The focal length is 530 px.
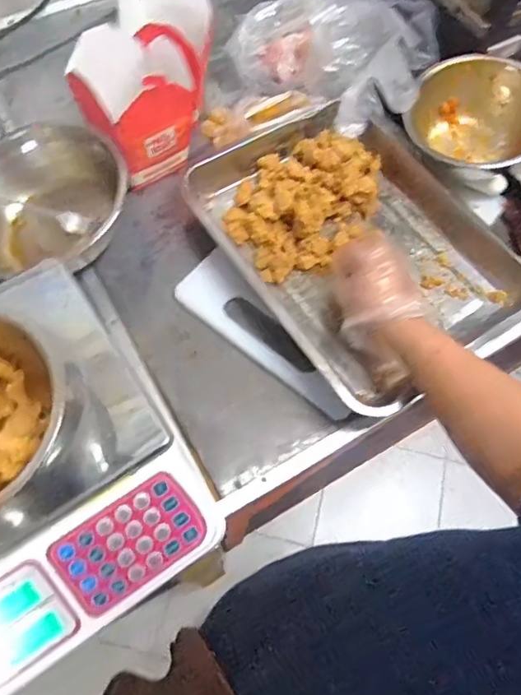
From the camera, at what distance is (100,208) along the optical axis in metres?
0.671

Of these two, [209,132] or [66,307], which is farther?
[209,132]

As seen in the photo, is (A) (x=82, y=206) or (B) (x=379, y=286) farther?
(A) (x=82, y=206)

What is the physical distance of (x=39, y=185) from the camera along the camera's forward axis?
0.625m

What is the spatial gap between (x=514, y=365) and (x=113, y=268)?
120.2cm

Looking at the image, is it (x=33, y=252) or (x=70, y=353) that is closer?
(x=70, y=353)

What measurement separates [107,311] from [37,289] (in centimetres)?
12.1

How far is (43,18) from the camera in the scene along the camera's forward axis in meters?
0.793

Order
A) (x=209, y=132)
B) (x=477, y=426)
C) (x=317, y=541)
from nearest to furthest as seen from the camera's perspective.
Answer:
(x=477, y=426), (x=209, y=132), (x=317, y=541)

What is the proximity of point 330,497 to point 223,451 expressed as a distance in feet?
2.783

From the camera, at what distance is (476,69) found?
2.163 feet

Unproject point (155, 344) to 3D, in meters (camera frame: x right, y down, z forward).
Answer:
(-0.118, -0.004, 0.600)

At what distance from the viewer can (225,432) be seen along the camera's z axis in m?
0.575

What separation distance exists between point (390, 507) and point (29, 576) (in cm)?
104.1

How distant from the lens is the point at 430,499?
1292mm

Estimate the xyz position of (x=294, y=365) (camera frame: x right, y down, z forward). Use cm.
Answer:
(3.8, 2.0, 60.0)

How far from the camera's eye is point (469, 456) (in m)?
0.437

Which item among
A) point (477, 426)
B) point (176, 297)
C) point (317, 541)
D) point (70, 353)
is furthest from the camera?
point (317, 541)

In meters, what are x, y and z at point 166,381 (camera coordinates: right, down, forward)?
(-0.103, 0.037, 0.582)

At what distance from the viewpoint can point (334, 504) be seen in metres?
1.336

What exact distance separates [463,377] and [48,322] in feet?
1.240

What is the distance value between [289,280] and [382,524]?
905mm

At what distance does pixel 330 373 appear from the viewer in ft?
1.761
